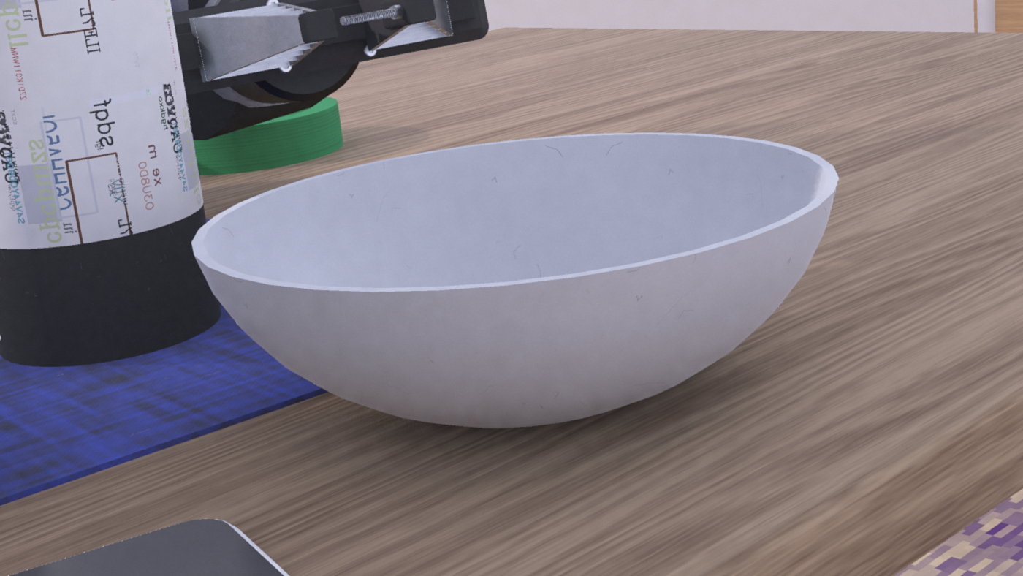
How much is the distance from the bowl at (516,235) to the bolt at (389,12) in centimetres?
I get 9.2cm.
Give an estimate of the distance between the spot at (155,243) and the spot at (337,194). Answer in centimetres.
My estimate is 6.4cm.
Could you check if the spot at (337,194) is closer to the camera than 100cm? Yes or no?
Yes.
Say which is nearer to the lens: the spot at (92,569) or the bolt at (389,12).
The spot at (92,569) is nearer.
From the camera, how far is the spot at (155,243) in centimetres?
Roughly 49.8cm.
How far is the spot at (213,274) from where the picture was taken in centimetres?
It's about 38.5cm away.
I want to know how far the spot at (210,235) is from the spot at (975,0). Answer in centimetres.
My estimate is 223.0cm.
